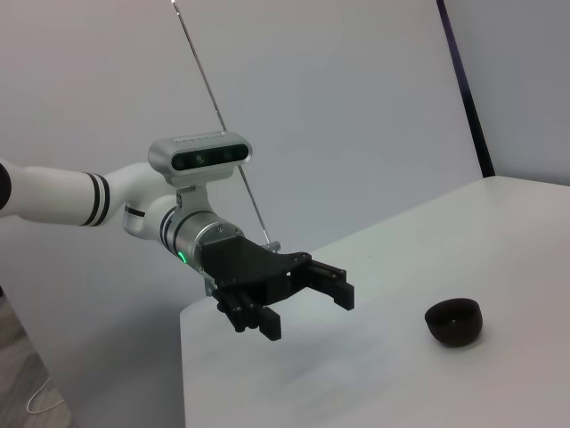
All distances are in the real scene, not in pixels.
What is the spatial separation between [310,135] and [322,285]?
442mm

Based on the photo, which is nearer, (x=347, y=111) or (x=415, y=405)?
(x=415, y=405)

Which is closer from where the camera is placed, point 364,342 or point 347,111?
point 364,342

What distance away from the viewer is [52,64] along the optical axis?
2.505 feet

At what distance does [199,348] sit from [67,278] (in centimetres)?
25.3

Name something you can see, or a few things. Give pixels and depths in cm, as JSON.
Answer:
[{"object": "teacup", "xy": [454, 322], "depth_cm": 51.4}]

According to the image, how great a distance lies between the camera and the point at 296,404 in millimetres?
519

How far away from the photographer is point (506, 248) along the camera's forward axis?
675 mm

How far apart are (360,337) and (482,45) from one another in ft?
1.753

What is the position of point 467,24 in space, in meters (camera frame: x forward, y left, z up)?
(0.876, -0.284, 0.307)

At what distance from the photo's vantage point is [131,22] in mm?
779

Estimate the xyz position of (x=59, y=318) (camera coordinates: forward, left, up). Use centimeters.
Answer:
(83.1, 35.4, -15.8)

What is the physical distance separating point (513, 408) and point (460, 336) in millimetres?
99

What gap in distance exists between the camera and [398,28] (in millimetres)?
885

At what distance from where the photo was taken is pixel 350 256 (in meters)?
0.840

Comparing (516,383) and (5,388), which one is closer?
(516,383)

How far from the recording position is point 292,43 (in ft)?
2.773

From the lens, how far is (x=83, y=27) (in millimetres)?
764
